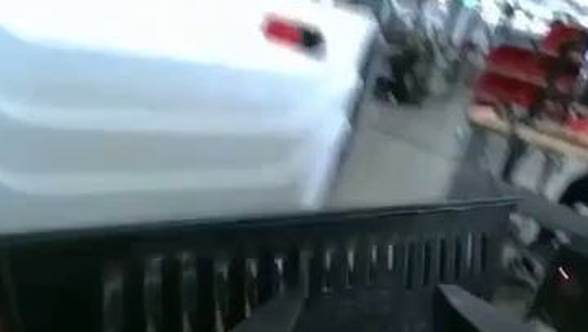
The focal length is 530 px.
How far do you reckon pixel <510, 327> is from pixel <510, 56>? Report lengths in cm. 350.8
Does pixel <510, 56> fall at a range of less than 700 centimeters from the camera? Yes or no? Yes
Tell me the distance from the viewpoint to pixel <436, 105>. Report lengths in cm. 416.2
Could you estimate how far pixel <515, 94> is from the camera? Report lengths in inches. 126.0
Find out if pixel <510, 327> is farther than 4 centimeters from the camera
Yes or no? Yes
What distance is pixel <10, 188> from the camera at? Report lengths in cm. 20.4
